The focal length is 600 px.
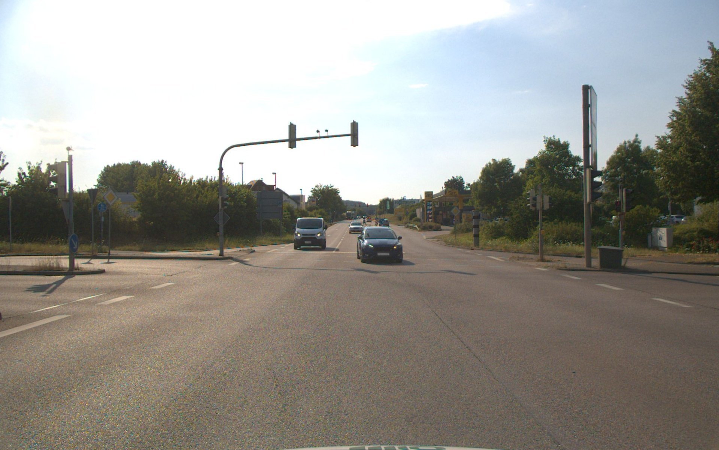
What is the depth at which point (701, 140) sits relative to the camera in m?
26.6

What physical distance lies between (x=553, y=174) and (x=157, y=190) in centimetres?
3705

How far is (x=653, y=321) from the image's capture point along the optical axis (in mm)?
10144

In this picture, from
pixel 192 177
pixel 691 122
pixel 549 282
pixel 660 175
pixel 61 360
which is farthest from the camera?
pixel 192 177

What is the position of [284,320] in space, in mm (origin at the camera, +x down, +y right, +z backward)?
(1566, -1347, -10086)

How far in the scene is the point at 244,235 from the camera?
59448mm

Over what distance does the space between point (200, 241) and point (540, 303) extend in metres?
36.2

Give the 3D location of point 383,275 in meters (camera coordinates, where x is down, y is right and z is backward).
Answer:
(1.65, 0.57, -19.24)

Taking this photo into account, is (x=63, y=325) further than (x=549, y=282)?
No

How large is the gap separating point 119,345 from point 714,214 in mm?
35534

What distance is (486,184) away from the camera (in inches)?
2692

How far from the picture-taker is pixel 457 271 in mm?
21029

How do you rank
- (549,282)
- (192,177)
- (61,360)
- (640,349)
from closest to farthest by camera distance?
1. (61,360)
2. (640,349)
3. (549,282)
4. (192,177)

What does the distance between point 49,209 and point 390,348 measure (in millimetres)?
41179

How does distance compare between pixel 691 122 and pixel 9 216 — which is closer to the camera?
pixel 691 122

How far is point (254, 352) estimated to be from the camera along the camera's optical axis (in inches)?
298

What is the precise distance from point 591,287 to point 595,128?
926cm

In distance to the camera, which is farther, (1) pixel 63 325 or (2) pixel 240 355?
(1) pixel 63 325

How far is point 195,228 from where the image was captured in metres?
49.7

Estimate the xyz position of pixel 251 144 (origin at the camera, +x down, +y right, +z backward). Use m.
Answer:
(-3.67, -5.76, -30.56)

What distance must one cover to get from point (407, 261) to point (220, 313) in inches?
657

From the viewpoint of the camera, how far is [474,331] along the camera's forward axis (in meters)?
9.06

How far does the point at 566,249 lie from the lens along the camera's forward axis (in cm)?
3261
